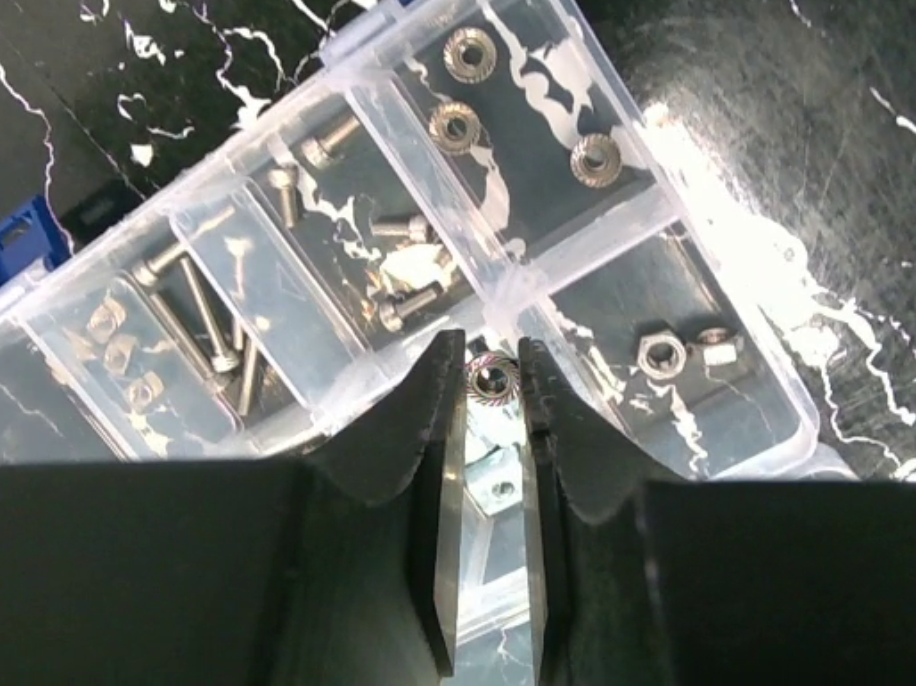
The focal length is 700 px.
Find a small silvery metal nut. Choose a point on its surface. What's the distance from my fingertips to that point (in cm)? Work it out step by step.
Where the fingertips would meet: at (496, 355), depth ≈ 14.9 cm
Small silvery metal nut: at (719, 346), depth ≈ 18.8 cm
Ahead = object depth − fingertip depth = 18.8 − 14.9 = 3.9 cm
Right of the fingertips ≈ 6.0 cm
Down from the fingertips ≈ 0.3 cm
Straight-line distance = √(ahead² + right² + down²) = √(3.9² + 6.0² + 0.3²) = 7.2 cm
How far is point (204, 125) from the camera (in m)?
0.194
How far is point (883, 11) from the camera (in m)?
0.167
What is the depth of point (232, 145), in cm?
15.3
